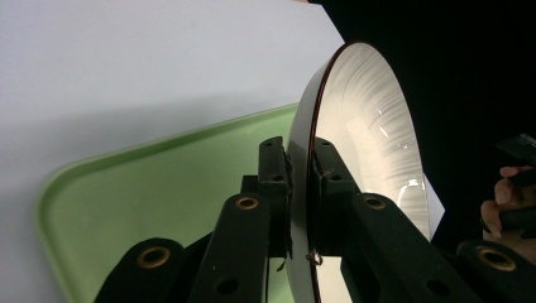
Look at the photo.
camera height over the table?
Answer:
0.220 meters
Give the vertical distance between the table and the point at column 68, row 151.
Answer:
0.000 meters
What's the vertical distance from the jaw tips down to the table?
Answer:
0.143 meters
